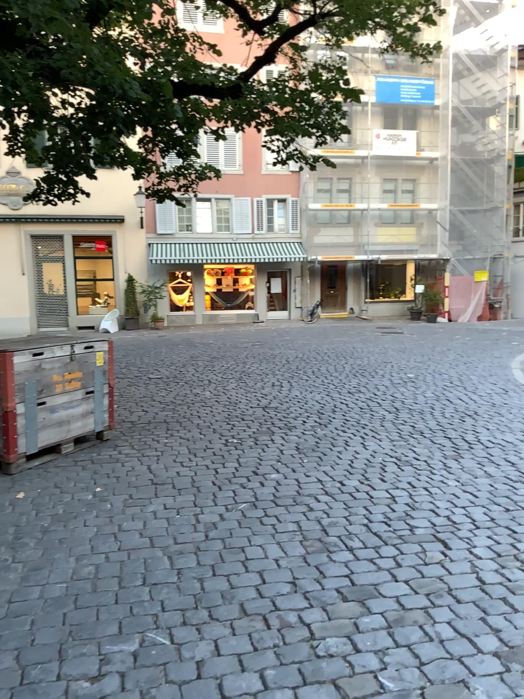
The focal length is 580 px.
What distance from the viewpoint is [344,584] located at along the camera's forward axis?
2754 mm

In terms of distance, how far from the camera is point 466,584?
275 cm

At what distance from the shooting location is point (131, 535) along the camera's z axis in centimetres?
330

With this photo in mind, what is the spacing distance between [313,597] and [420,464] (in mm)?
2215

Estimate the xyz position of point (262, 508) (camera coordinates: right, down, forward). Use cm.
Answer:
(1, 107, 372)

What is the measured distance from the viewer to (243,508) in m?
3.72

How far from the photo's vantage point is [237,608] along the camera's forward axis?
8.36 ft

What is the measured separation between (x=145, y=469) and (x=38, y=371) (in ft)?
3.88

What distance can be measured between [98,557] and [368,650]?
4.91 feet

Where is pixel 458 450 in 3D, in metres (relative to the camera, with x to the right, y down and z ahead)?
(1.68, 0.92, 4.91)

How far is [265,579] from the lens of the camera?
9.21ft

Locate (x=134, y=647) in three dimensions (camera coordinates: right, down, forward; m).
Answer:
(-0.50, 1.21, 2.29)

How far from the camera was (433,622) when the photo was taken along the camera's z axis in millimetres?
2441

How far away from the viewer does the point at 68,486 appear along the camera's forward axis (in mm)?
4102

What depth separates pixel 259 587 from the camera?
8.96 ft

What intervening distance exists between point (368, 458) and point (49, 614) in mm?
2871
